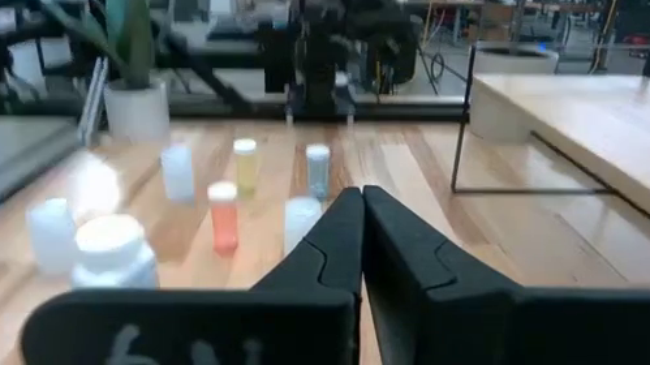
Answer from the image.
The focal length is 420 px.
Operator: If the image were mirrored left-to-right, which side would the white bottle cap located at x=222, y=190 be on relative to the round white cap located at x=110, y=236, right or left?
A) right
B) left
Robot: B
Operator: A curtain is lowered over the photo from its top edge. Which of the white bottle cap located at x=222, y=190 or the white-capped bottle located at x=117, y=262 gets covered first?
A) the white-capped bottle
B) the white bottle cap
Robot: B
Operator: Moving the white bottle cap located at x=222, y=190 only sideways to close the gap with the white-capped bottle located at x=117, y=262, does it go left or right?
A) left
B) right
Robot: A
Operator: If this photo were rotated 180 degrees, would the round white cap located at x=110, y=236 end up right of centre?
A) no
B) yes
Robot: B
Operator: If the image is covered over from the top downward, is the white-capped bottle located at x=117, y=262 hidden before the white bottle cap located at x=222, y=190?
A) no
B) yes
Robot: A
